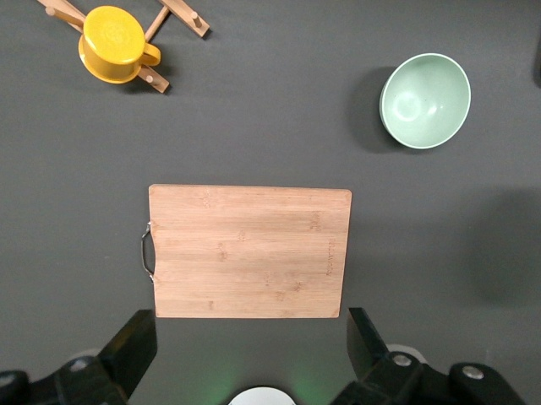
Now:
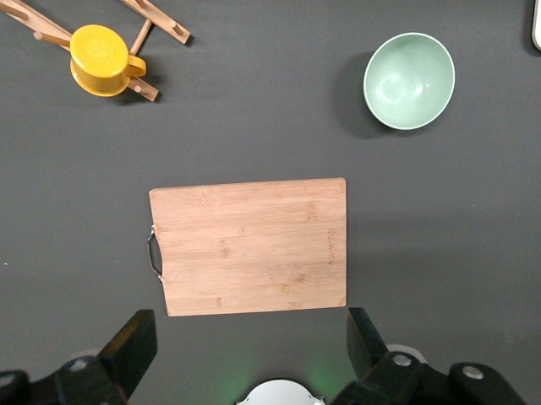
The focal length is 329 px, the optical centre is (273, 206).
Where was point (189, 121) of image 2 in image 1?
[198, 118]
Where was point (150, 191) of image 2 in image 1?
[150, 187]
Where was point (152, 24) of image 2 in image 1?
[169, 12]
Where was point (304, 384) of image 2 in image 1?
[289, 392]
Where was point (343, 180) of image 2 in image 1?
[349, 192]
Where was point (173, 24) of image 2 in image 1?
[195, 15]
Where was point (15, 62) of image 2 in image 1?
[13, 33]
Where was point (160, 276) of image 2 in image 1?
[151, 275]
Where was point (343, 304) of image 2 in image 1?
[336, 315]
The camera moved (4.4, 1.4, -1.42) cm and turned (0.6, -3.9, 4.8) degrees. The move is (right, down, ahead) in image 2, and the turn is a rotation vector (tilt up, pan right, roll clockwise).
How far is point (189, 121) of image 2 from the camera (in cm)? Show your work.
Same point in image 1: (198, 118)
Lens distortion: small
Without the rotation = (198, 118) rotated by (-0.6, 3.9, -4.8) degrees = (215, 128)
Disparity in x = 215 − 189 = 26 px
Pixels from centre = 215 − 273 = -58 px
Depth = (focal length × move right − pixels from centre × move ahead) ÷ disparity = (329 × 4.4 − (-58) × (-1.42)) ÷ 26 = (1447.6 − 82.36) ÷ 26 = 1365.24 ÷ 26 = 52.5 cm
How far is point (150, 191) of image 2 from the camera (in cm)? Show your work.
Same point in image 1: (150, 187)
Lens distortion: small
Without the rotation = (150, 187) rotated by (-0.6, 3.9, -4.8) degrees = (174, 200)
Disparity in x = 174 − 150 = 24 px
Pixels from centre = 174 − 273 = -99 px
Depth = (focal length × move right − pixels from centre × move ahead) ÷ disparity = (329 × 4.4 − (-99) × (-1.42)) ÷ 24 = (1447.6 − 140.58) ÷ 24 = 1307.02 ÷ 24 = 54.5 cm
